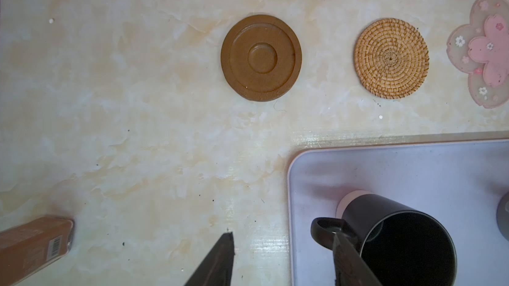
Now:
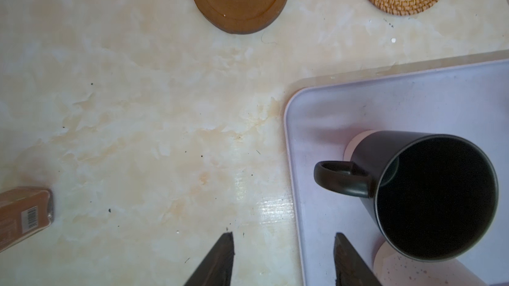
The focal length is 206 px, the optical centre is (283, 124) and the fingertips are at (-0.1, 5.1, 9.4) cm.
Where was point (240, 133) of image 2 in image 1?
[248, 182]
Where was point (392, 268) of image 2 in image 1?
out of view
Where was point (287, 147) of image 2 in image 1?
[288, 199]
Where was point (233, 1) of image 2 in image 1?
[254, 76]
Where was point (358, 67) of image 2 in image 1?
[352, 136]
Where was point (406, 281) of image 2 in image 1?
out of view
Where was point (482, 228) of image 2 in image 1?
out of view
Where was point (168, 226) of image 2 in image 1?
[174, 263]
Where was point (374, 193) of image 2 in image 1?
[359, 248]
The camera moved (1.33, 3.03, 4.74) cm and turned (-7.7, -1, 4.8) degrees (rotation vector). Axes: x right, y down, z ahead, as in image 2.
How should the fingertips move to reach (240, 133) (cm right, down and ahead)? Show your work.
Same point in image 1: (248, 182)
Lens distortion: small, but non-square pixels can throw off triangulation
Depth by eye ~ 24.2 cm
Right of the camera ~ -5.0 cm
Down from the camera ~ 0.9 cm
Offset = (right, down, depth) - fingertips = (-5.0, 0.9, 24.2) - (-0.1, 5.1, 9.4) = (-4.9, -4.2, 14.8) cm
Between the fingers? no
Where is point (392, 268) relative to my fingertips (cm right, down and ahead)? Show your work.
Same point in image 1: out of view, so can't triangulate
Depth by eye ~ 21.3 cm
Right of the camera ~ 11.3 cm
Down from the camera ~ 13.9 cm
Offset = (right, down, depth) - fingertips = (11.3, 13.9, 21.3) - (-0.1, 5.1, 9.4) = (11.4, 8.8, 11.9) cm
Between the fingers? no
